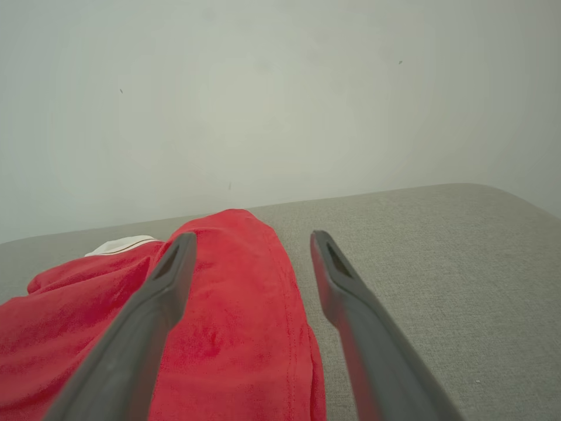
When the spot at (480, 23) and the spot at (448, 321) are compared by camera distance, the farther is the spot at (480, 23).
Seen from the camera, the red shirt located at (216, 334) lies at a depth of 24.0 cm.
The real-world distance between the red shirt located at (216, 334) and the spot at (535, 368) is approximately 23.9 cm.
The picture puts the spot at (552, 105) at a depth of 58.4 cm.
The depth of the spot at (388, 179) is 65.4 cm.
